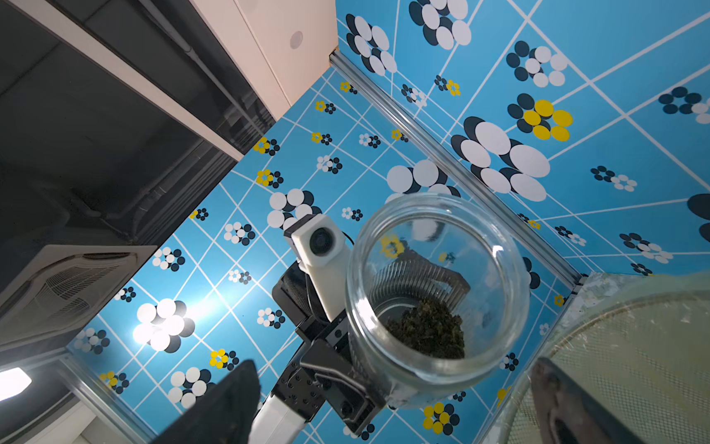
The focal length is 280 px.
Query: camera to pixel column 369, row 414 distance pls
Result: The depth is 7 inches.
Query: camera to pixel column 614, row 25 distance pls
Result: The depth is 11 inches.
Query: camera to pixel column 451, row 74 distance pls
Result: The depth is 22 inches.
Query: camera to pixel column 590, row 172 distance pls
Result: The depth is 18 inches.
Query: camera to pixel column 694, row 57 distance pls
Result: The depth is 10 inches.
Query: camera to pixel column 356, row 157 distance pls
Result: The depth is 33 inches.
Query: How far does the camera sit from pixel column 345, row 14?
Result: 27 inches from the camera.
